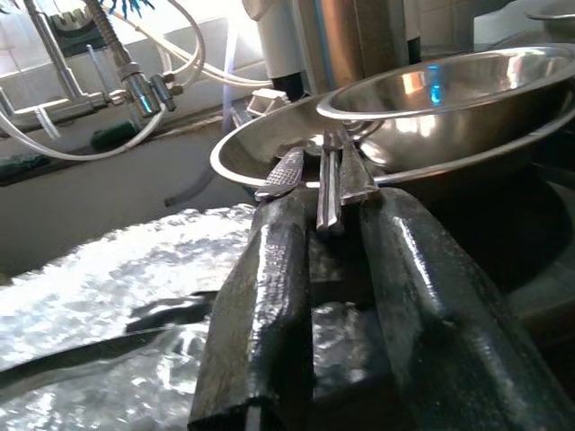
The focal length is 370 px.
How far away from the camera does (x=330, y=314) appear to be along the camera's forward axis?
0.101 metres

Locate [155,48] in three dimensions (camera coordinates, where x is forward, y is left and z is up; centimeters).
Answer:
(52.5, 19.1, 23.4)

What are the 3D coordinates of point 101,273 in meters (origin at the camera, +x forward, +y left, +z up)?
(0.122, 0.063, -0.022)

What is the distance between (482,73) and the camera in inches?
8.08

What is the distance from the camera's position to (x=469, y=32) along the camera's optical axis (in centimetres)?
57.0

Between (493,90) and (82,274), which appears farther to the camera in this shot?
(493,90)

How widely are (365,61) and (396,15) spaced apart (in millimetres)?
51

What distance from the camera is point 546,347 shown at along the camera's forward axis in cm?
10.6

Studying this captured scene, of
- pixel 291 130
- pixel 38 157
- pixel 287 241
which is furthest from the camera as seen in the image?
pixel 38 157

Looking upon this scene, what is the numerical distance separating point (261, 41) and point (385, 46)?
0.539ft

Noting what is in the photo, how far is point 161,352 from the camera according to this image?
96 millimetres

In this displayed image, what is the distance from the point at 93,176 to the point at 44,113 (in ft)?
0.329

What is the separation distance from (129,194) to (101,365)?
0.488 metres

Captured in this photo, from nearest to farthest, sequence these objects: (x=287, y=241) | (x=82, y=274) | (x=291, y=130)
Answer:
(x=287, y=241)
(x=82, y=274)
(x=291, y=130)

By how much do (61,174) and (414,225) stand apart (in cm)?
56.6

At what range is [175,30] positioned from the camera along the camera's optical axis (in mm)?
511

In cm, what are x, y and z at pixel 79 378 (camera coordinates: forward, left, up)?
(9.6, 5.6, -4.6)

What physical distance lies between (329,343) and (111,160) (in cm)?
51.3

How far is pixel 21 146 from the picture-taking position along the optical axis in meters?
0.518

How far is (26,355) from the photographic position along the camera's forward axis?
0.338ft

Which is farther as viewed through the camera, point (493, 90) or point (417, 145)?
point (493, 90)

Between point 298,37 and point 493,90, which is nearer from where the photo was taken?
point 493,90

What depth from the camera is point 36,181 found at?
51.2cm
